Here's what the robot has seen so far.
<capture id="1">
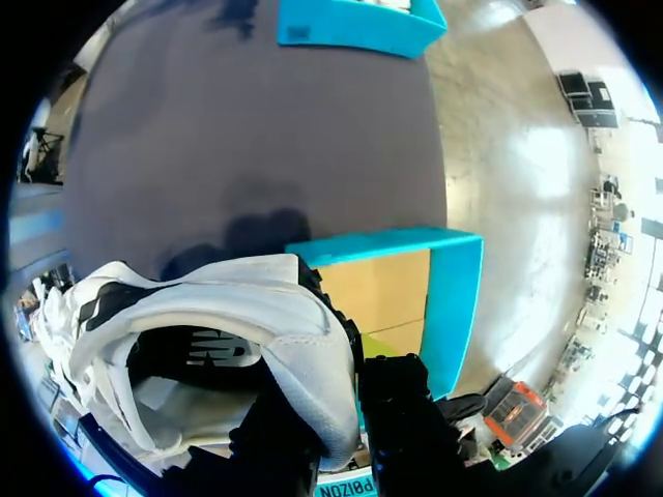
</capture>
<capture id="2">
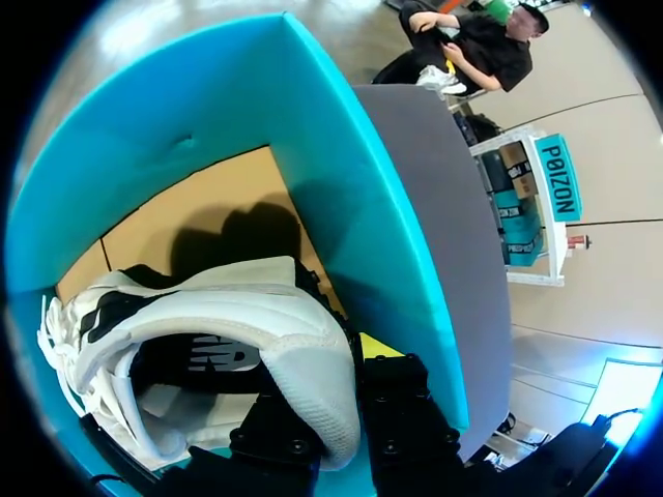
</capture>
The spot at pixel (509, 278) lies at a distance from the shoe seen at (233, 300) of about 138 cm.
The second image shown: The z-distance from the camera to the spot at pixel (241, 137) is 15 cm.
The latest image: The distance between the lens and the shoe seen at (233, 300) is 7 cm.
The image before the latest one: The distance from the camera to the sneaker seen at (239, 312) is 7 cm.
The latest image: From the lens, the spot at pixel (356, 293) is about 16 cm away.
